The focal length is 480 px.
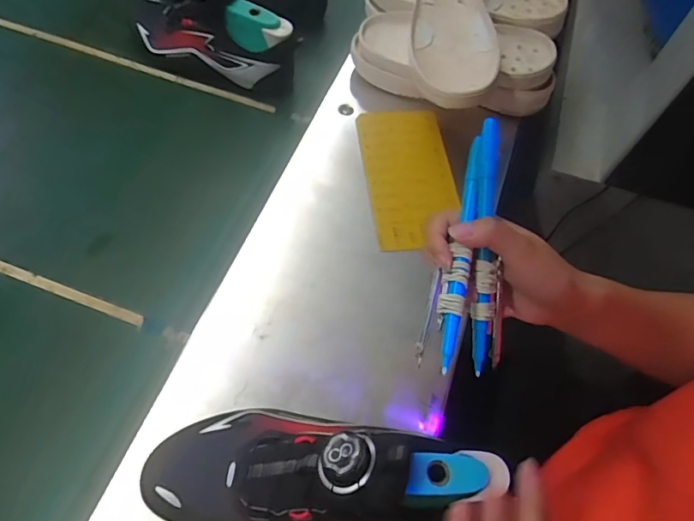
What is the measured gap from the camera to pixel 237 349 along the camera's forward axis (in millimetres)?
429

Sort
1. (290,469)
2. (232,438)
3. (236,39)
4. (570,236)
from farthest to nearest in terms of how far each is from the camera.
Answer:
(570,236) → (236,39) → (232,438) → (290,469)

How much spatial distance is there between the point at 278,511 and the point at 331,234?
26.5 cm

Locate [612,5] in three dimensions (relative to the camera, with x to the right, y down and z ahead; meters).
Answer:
(0.426, -0.409, 0.767)

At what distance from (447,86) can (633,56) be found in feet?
1.261

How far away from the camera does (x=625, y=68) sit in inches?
26.60

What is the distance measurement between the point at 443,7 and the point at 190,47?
1.021 feet

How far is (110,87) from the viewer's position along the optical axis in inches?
24.06

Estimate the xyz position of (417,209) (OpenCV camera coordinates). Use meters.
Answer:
(0.076, -0.055, 0.512)

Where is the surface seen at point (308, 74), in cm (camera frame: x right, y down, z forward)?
(-5.5, -26.8, 68.7)

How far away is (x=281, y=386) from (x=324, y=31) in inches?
20.92

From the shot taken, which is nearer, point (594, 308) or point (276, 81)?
point (594, 308)

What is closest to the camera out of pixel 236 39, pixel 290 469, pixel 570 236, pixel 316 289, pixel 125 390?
pixel 290 469

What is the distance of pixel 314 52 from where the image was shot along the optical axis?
694 millimetres

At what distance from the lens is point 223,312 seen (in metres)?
0.444

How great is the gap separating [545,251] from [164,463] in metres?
0.304

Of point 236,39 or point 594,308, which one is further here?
point 236,39

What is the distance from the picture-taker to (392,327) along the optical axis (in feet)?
1.481

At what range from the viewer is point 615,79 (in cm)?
66.2

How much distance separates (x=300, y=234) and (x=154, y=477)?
9.98 inches

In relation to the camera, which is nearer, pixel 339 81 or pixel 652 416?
pixel 652 416

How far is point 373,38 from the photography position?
57.0 centimetres

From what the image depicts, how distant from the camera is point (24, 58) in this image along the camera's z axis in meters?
0.618
